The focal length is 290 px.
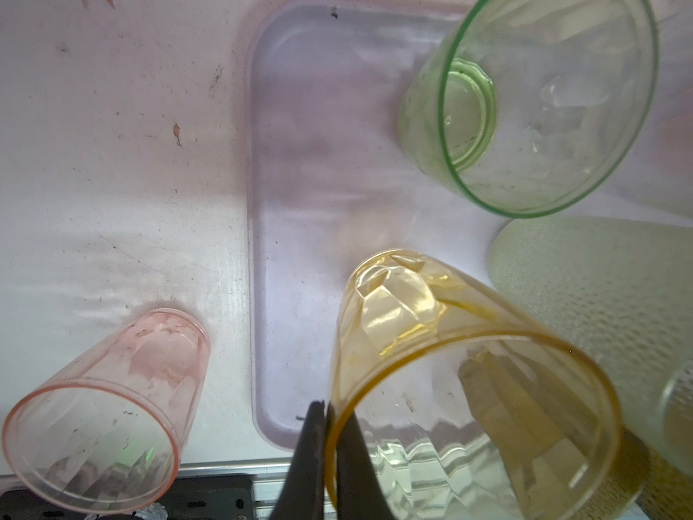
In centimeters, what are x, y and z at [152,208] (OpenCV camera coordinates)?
(-11.5, -2.9, 16.4)

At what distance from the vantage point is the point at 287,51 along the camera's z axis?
0.148 meters

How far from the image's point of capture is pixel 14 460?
118 mm

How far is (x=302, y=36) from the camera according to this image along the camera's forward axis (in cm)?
14.7

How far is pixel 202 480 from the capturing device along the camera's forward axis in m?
0.230

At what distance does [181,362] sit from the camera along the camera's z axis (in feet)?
0.494

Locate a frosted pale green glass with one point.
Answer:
(630, 323)

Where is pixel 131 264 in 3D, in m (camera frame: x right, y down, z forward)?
(-0.134, 0.002, 0.172)

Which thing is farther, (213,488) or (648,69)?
(213,488)

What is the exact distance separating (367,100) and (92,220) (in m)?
0.173

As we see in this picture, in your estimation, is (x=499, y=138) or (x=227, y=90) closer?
(x=227, y=90)

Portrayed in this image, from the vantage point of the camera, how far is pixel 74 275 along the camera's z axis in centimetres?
17.0

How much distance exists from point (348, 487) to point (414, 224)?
14.7 cm

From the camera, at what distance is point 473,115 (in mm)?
170

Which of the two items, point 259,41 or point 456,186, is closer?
point 456,186

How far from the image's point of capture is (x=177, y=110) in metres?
0.150

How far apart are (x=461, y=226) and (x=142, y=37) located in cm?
20.3
